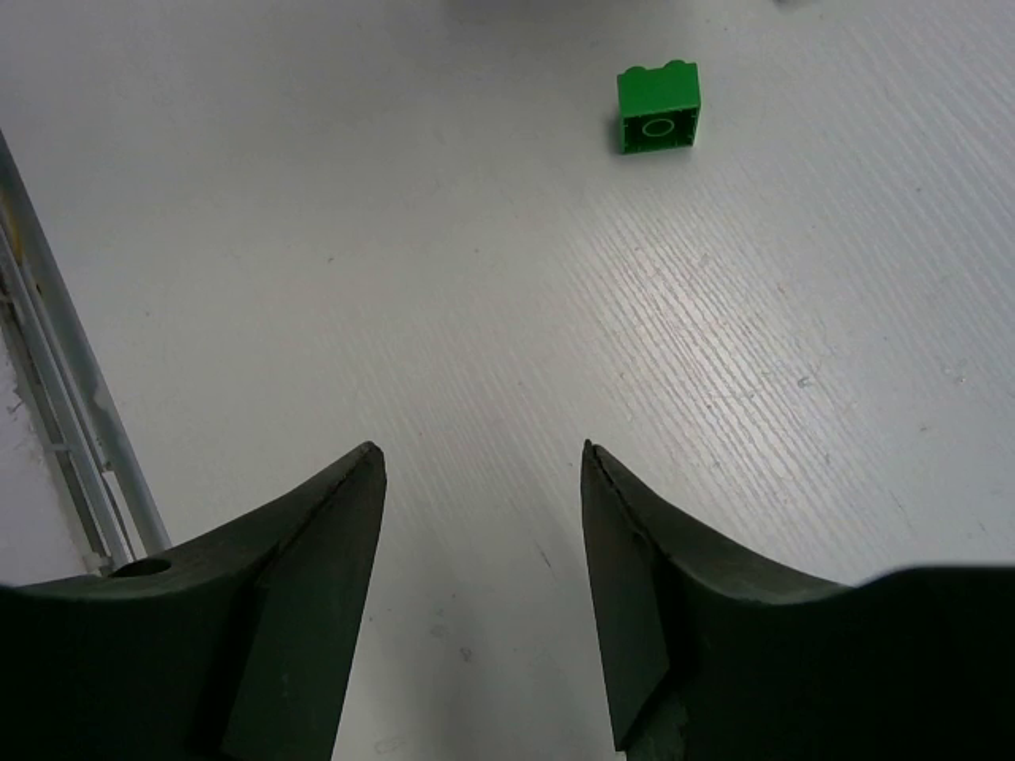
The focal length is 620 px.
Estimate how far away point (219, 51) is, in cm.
32.7
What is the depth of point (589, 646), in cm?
25.4
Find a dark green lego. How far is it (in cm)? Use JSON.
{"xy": [660, 99], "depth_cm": 24.6}
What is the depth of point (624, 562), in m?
0.10
